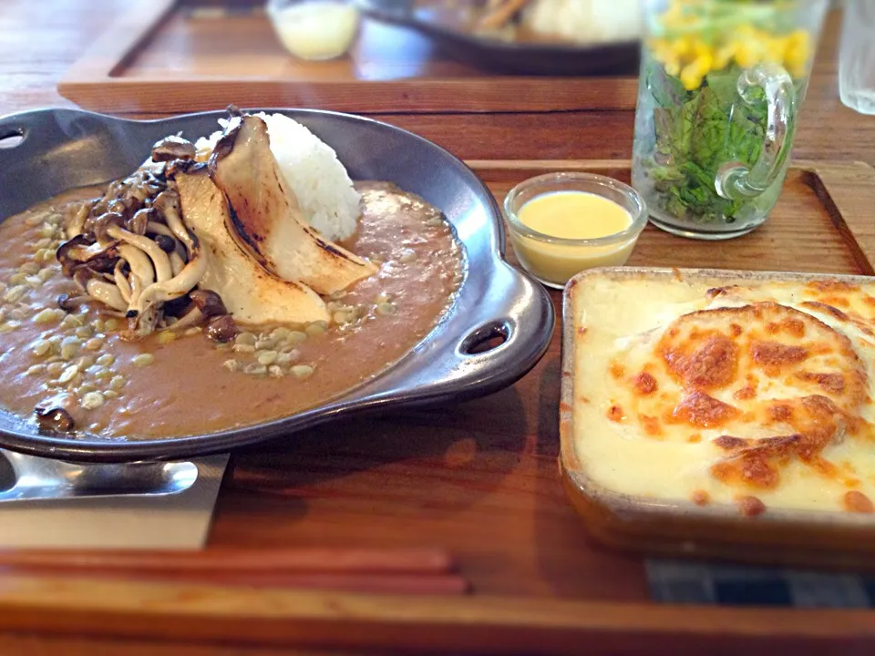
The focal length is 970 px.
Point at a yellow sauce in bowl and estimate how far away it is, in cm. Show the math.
Position in the image: (571, 227)
Opposite edges: (513, 243), (631, 224)
Size in pixels = sqrt((631 - 513)**2 + (243 - 224)**2) = 120 px
Physical size ~ 5.7 cm
Distance = focal length * physical size / size in pixels = 970 * 5.7 / 120 = 46.1 cm
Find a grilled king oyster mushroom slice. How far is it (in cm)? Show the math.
Position in the image: (276, 214)
Opposite edges: (221, 138), (334, 291)
Size in pixels = sqrt((334 - 221)**2 + (291 - 138)**2) = 190 px
Physical size ~ 8.3 cm
Distance = focal length * physical size / size in pixels = 970 * 8.3 / 190 = 42.4 cm
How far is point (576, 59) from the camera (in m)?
0.585
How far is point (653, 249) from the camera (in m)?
0.473
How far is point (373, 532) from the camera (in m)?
0.350
